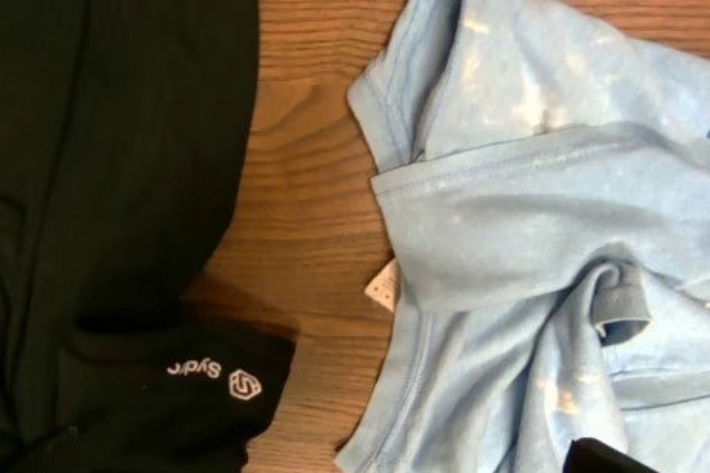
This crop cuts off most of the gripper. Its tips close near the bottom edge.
Operator: How far ahead of the fingertips, along the approach axis, is the black garment at [43, 117]? Reply in plain English.
Robot: Around 19.9 centimeters to go.
Operator: What is the forward (approach-axis) distance from the jaw tips to the small white logo at [245, 385]? Reply in plain English.
Robot: 15.3 centimeters from the fingertips.
Operator: Relative to the gripper, how far over to the left or right is the black garment at [43, 117]? Reply in plain English.
Robot: Roughly 14.9 centimeters left for the black garment at [43, 117].
Operator: Determine the vertical component, in the gripper camera image, of the black garment at [43, 117]'s offset from the gripper's pointing line. Reply in plain English.
Robot: I'd say 3.3 centimeters up.
